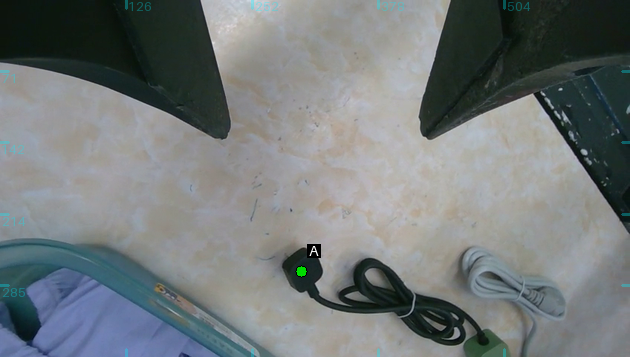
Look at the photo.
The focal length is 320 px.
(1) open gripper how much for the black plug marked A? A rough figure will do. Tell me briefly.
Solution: Best guess: 4 cm.
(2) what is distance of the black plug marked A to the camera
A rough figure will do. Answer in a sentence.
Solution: I'd say 32 cm.
